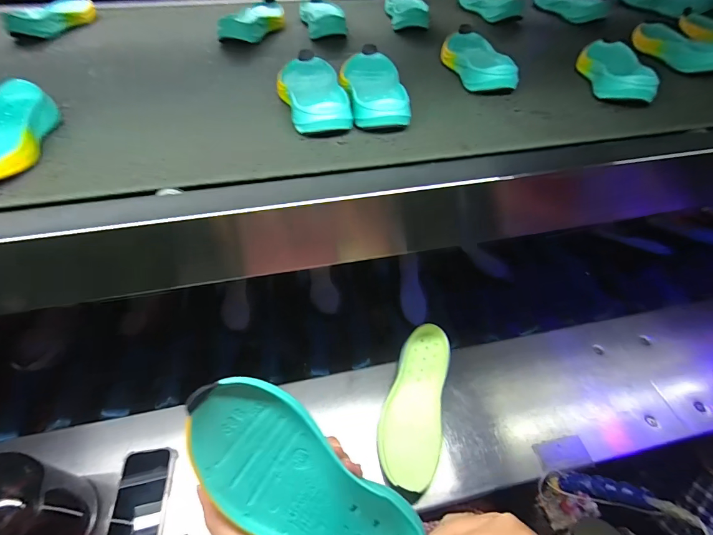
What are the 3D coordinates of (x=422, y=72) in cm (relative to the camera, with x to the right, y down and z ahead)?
(11.2, -33.4, 61.5)

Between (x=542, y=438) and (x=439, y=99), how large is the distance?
57.9 cm

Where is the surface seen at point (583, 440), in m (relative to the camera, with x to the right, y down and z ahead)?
(0.383, 0.293, 0.609)

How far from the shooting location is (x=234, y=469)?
25.9 centimetres

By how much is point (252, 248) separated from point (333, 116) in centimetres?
40.6

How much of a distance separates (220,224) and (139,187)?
0.344 meters

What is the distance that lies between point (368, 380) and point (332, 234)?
0.312 m

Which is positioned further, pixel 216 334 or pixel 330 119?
pixel 216 334

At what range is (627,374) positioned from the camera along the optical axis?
0.690 meters

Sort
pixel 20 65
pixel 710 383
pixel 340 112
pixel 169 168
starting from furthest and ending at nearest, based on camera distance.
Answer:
1. pixel 710 383
2. pixel 20 65
3. pixel 340 112
4. pixel 169 168

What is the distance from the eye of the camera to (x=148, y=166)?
39.8cm

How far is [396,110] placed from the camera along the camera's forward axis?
0.437 metres

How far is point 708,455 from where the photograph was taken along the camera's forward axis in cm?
71.9

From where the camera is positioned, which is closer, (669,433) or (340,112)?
(340,112)

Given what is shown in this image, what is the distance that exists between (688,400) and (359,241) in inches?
26.84

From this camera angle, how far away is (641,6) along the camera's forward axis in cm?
88.3

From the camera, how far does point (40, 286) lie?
54.0 cm

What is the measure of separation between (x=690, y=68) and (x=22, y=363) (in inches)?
50.15

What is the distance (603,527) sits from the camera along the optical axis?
0.548 metres

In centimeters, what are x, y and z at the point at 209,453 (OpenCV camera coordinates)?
(-10.4, 13.1, 25.4)

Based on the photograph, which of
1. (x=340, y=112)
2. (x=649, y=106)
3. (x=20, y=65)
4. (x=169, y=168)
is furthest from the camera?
(x=20, y=65)

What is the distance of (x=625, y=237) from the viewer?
1.143 metres

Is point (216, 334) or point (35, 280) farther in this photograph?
point (216, 334)
